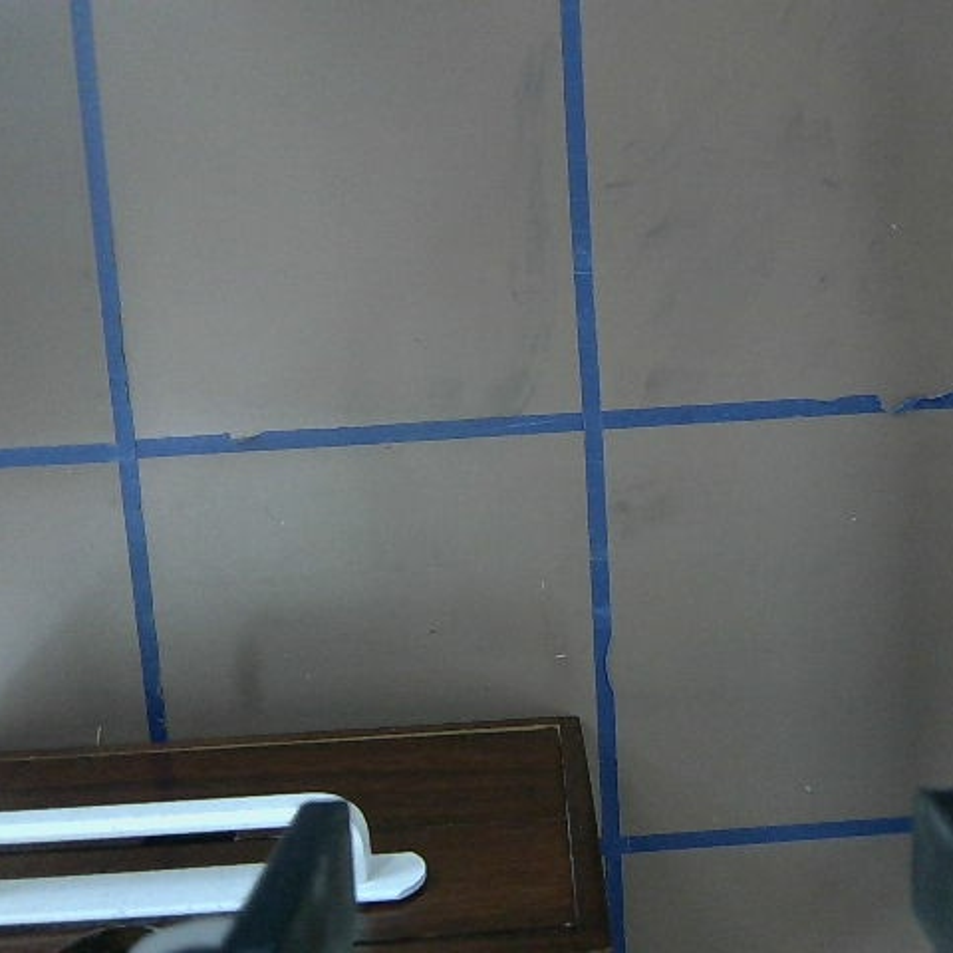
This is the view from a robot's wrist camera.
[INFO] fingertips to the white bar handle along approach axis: 17.0 cm
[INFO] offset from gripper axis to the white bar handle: Left 14.9 cm, down 11.1 cm
